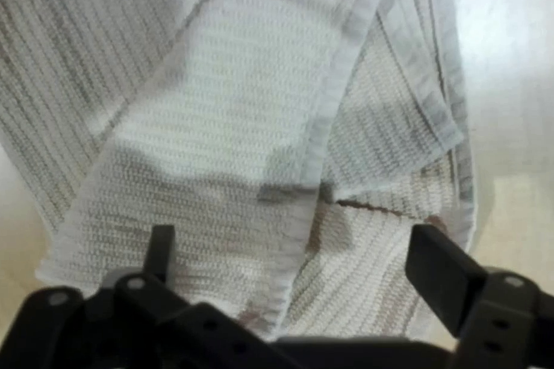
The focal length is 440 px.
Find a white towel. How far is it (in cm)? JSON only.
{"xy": [226, 151], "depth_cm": 22.7}
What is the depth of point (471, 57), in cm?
21.1
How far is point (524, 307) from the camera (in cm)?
10.6
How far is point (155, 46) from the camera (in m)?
0.214
